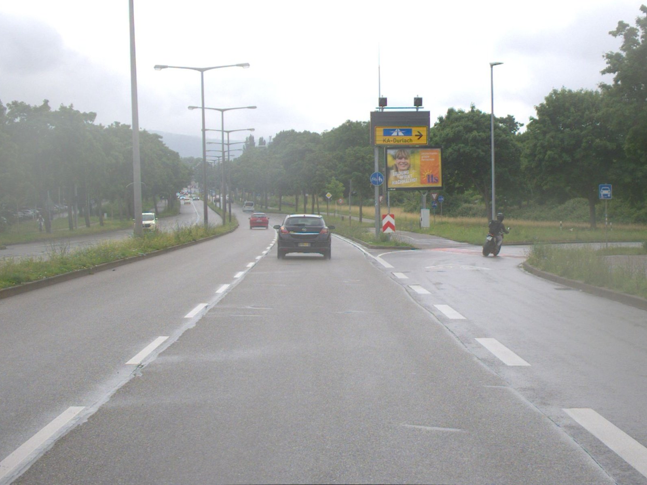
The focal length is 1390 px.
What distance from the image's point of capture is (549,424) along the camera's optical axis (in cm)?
979

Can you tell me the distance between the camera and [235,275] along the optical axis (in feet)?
95.5

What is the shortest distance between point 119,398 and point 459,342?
18.4 ft

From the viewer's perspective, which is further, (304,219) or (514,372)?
(304,219)

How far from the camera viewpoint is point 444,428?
9610 millimetres

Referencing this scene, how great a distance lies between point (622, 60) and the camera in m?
61.1

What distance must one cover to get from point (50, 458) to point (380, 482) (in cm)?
202

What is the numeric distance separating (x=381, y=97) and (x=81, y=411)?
5105 cm

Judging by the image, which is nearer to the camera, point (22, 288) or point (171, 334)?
point (171, 334)

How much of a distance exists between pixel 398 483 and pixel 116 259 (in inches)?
1088

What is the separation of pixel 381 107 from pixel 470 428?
51.4 meters

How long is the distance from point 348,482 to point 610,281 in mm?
19655

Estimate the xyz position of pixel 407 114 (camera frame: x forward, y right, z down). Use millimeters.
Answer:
(56888, 3433, -5228)

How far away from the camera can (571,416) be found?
33.1ft

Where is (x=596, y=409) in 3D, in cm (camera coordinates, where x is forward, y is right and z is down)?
(1046, 206, 125)

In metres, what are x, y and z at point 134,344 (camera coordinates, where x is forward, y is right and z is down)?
(14.87, -2.03, 1.08)

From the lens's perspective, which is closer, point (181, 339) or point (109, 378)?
point (109, 378)

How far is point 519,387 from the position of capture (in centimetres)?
1171

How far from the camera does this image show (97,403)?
34.4ft

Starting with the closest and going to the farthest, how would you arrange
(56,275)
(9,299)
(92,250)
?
(9,299), (56,275), (92,250)

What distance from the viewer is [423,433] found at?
9.29 metres

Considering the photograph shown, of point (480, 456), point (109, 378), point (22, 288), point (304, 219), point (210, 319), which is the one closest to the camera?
point (480, 456)

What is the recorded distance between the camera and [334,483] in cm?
763
